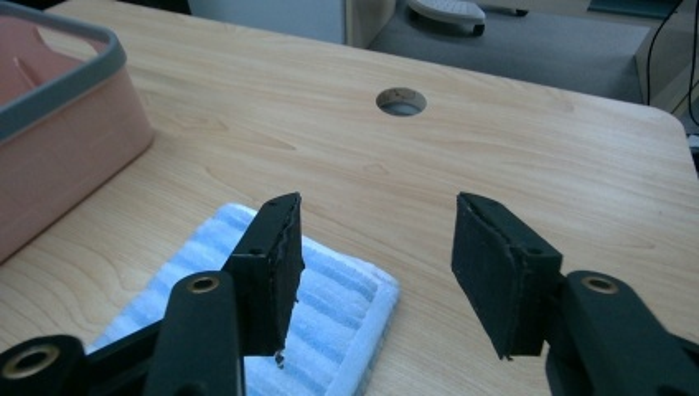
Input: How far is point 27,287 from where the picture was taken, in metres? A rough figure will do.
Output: Roughly 0.23 m
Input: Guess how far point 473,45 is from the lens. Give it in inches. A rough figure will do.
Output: Roughly 63 in
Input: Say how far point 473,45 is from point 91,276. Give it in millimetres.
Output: Roughly 1711 mm
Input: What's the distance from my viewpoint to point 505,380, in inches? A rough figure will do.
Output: Roughly 7 in
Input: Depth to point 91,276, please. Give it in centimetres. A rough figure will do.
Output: Roughly 23 cm
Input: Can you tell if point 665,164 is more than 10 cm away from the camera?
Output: Yep
